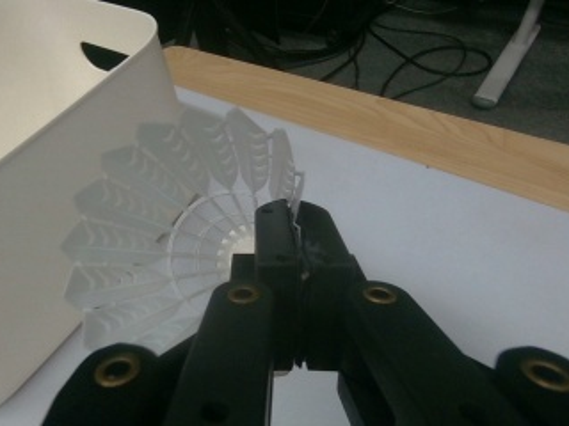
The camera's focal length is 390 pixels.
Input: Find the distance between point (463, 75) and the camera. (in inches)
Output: 56.3 inches
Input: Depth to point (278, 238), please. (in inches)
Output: 3.6 inches
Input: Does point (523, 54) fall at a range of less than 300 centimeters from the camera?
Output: Yes
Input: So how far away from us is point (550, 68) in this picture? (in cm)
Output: 140.4 centimeters
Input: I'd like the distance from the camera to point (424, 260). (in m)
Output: 0.284 meters
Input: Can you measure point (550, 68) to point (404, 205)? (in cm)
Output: 144.5 centimeters
